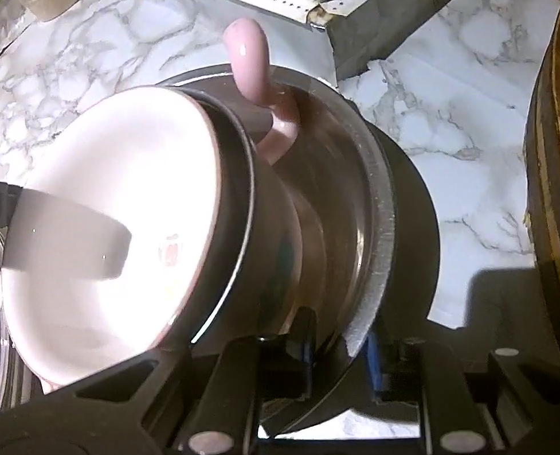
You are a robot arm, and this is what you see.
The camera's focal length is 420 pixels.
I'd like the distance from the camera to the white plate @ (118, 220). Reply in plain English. Roughly 14.8 centimetres from the viewpoint.
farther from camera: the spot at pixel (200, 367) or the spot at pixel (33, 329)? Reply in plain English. My answer is the spot at pixel (33, 329).
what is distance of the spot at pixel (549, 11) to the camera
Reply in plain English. 23.6 centimetres.
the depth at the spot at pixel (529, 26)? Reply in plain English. Looks like 23.5 centimetres.
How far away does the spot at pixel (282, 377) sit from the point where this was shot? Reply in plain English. Roughly 9.4 centimetres.
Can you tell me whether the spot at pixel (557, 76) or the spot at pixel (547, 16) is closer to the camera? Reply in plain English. Looks like the spot at pixel (557, 76).
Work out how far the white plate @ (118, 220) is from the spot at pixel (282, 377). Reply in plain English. Looks like 8.8 centimetres.
